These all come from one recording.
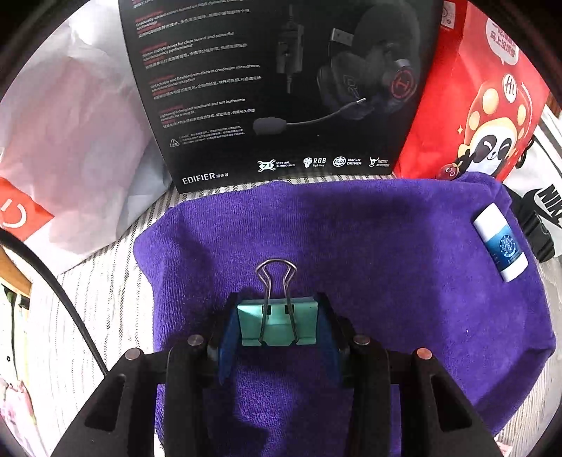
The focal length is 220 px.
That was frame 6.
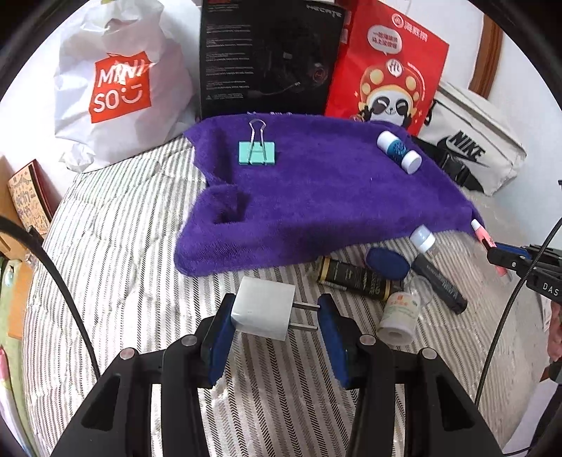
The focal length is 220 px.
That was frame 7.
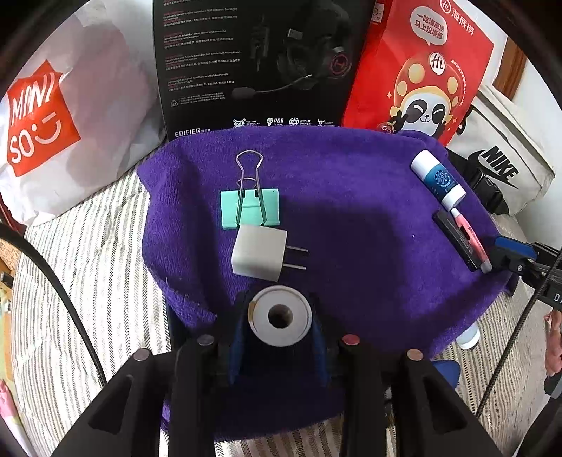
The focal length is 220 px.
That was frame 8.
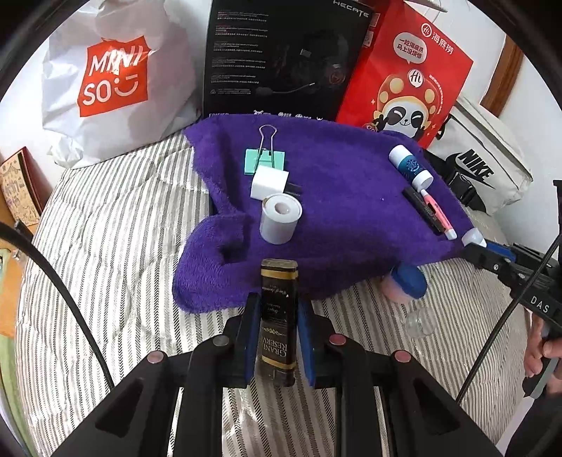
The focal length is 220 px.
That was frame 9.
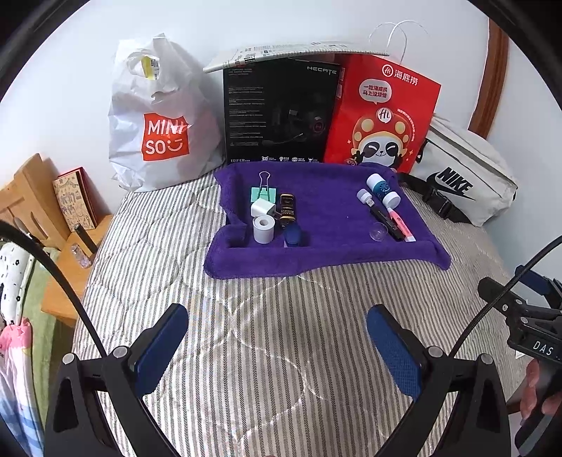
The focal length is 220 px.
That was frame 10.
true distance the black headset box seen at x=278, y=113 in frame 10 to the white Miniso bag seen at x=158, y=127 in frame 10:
0.215 m
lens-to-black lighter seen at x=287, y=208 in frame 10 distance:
0.339 m
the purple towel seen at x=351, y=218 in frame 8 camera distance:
0.171 m
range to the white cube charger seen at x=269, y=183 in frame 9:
0.178 m
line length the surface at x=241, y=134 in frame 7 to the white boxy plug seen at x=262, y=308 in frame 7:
0.243 m
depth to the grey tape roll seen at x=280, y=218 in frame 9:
0.153 m
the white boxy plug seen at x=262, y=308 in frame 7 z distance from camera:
0.099 m
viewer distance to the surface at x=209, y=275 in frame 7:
0.159 m
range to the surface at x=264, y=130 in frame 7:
0.270 m
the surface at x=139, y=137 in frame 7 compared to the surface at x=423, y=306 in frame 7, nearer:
The surface at x=423, y=306 in frame 7
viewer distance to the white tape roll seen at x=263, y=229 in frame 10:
0.284 m
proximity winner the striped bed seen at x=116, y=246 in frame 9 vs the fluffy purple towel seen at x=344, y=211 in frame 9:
The striped bed
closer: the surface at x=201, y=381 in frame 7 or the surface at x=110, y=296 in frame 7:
The surface at x=201, y=381 in frame 7
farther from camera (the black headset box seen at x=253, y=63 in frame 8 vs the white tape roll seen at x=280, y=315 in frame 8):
The black headset box
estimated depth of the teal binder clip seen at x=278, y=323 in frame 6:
0.107 m
